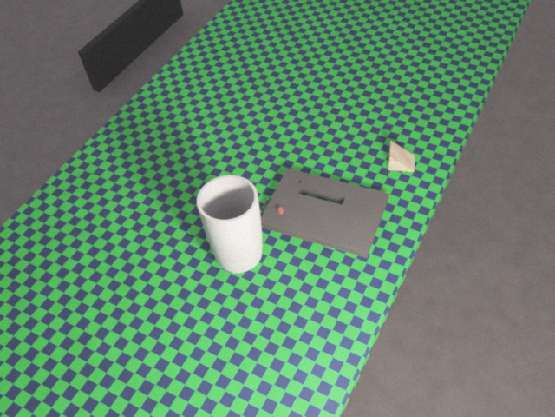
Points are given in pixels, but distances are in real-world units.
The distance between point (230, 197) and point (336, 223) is 20.6 centimetres.
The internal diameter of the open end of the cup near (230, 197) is 9.0 centimetres.
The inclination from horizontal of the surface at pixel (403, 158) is 36°.
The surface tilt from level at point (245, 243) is 88°.
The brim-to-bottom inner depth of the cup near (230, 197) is 15.0 centimetres.
